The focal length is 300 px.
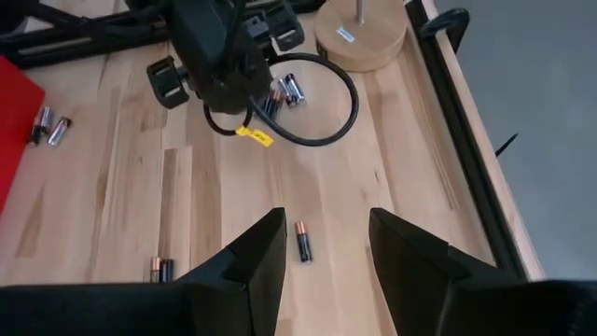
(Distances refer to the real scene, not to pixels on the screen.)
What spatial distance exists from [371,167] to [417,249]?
1.100ft

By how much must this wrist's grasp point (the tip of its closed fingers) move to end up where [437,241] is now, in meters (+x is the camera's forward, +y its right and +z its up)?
(-0.033, 0.023, 0.000)

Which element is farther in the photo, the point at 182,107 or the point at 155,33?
the point at 155,33

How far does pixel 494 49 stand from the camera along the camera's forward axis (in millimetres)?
1452

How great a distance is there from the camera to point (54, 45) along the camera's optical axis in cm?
56.3

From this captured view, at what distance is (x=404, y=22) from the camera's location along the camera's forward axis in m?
0.44

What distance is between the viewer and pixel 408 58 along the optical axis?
458 millimetres

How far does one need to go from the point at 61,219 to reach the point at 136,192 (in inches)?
4.60

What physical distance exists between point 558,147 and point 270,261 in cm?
156.6

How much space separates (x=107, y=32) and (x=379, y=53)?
17.98 inches

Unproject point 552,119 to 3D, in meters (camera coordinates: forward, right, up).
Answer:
(1.281, 1.056, 0.208)

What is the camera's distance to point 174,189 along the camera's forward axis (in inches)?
16.87

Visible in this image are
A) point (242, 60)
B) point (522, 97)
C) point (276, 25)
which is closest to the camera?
point (242, 60)

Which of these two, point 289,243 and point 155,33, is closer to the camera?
point 289,243

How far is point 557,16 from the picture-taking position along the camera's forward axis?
148.5cm

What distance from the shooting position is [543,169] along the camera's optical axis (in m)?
1.21

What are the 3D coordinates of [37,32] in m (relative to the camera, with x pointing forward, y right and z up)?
(0.565, -0.501, 0.256)

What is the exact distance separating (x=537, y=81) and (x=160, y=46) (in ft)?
5.10

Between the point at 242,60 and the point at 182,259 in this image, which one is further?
the point at 182,259

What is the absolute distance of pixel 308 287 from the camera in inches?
14.03

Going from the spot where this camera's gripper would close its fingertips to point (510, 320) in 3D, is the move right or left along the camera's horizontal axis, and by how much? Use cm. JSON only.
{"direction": "right", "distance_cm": 2.0}

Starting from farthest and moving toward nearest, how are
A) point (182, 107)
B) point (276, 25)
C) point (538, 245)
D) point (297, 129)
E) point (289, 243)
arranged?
point (538, 245)
point (182, 107)
point (297, 129)
point (289, 243)
point (276, 25)

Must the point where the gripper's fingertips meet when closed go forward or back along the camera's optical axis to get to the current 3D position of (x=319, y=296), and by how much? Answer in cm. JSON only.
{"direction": "forward", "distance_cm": 24.2}

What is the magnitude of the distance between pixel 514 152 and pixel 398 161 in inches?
44.51

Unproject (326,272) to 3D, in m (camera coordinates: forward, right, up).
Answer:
(0.360, 0.025, -0.122)

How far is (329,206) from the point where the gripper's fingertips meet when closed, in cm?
28.3

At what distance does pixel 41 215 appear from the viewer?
0.44 metres
